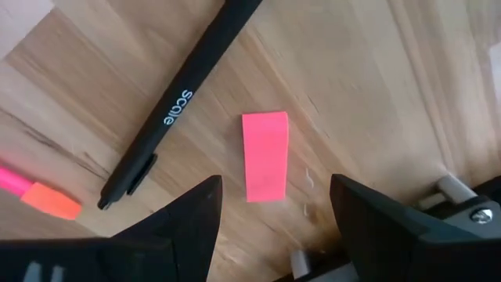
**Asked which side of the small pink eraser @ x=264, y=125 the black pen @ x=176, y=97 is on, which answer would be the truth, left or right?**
Left

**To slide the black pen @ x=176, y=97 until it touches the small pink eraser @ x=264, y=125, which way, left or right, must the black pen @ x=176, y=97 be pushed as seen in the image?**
Right

